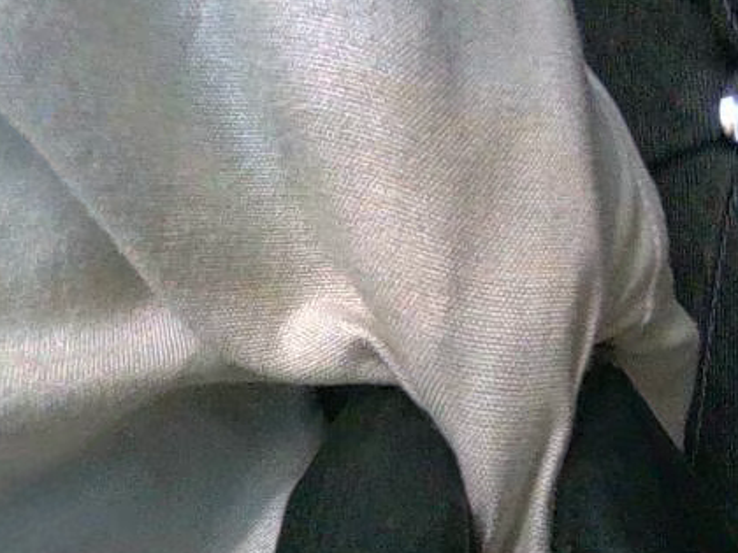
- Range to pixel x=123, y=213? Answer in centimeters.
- I'd say 6.8 centimeters.
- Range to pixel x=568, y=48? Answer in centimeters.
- I'd say 7.1 centimeters.
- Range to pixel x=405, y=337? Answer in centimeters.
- I'd say 6.4 centimeters.
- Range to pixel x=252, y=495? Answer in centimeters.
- I'd say 8.7 centimeters.
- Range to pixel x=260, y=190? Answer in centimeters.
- I'd say 6.9 centimeters.
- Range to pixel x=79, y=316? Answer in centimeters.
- I'd say 7.3 centimeters.
